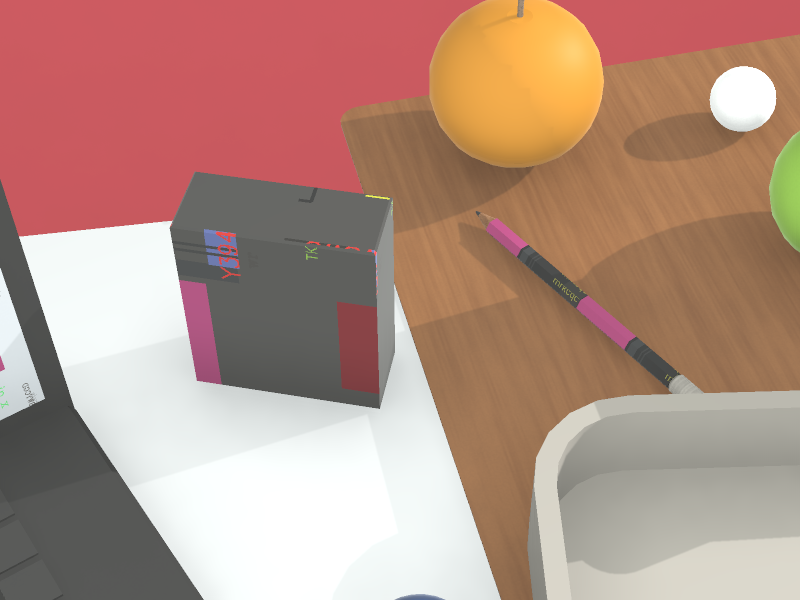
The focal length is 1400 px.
distance from camera to the pencil near (589,308)? Round it.
=> 54 centimeters
Given 40 centimeters, is the ball near (742,99) nearer the camera than that? (Y/N)
=> N
distance from camera to the box near (287,287)? Round it.
=> 48 centimeters
From the camera, how far is the point at (388,277)? Round it.
=> 49 centimeters
